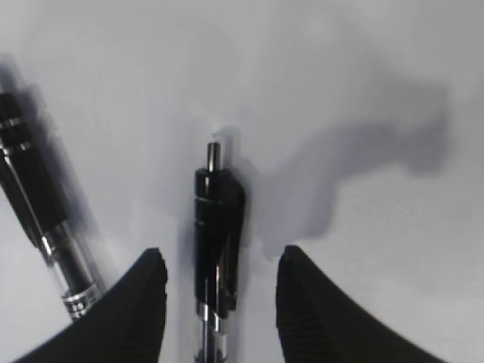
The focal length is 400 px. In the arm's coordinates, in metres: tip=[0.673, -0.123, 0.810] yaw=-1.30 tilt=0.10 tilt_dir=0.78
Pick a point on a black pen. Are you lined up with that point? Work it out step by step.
Black pen: pixel (1, 134)
Going straight down, the gripper lands at: (219, 249)
Offset right in the picture ~ -0.064 m
Offset up in the picture ~ 0.034 m
Picture right, in the arm's axes = (cos(yaw), sin(yaw)) = (cos(-1.30), sin(-1.30)) = (0.267, -0.964)
Picture up, in the arm's axes = (-sin(yaw), cos(yaw)) = (0.964, 0.267)
Move = offset right * picture right + offset up * picture up = -0.064 * (0.267, -0.964) + 0.034 * (0.964, 0.267) = (0.016, 0.071) m
Goal = tip + move = (0.673, -0.123) + (0.016, 0.071) = (0.689, -0.052) m
Distance to move = sqrt(0.016**2 + 0.071**2) = 0.073 m
Lined up (within 0.02 m)? 0.073 >= 0.02, so no
